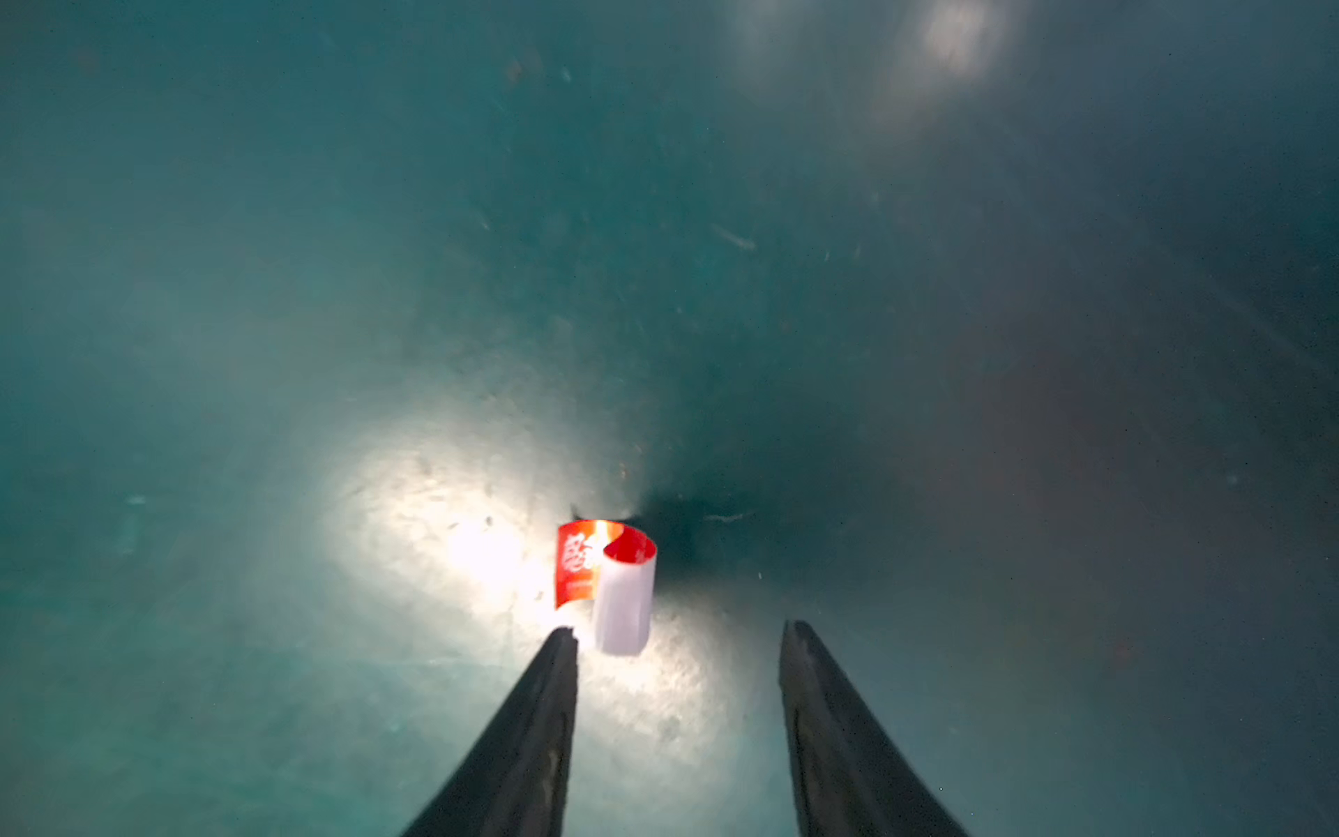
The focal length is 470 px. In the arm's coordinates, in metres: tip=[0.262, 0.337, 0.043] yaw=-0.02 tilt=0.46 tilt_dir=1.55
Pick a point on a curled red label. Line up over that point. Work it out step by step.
Curled red label: at (606, 580)
Where the gripper would land: (672, 591)
Error right in the image ~ -0.016 m
Error up in the image ~ 0.008 m
Image right, in the arm's axes = (cos(yaw), sin(yaw)) = (cos(-0.02), sin(-0.02)) = (1.000, -0.020)
Image up, in the arm's axes = (-sin(yaw), cos(yaw)) = (0.020, 1.000)
Move = error right * image right + error up * image up = -0.016 * (1.000, -0.020) + 0.008 * (0.020, 1.000) = (-0.016, 0.008) m
Target = tip + move = (0.262, 0.337) + (-0.016, 0.008) = (0.246, 0.345) m
Distance to move = sqrt((-0.016)**2 + 0.008**2) = 0.018 m
Lined up already (within 0.02 m)? 0.018 < 0.02, so yes
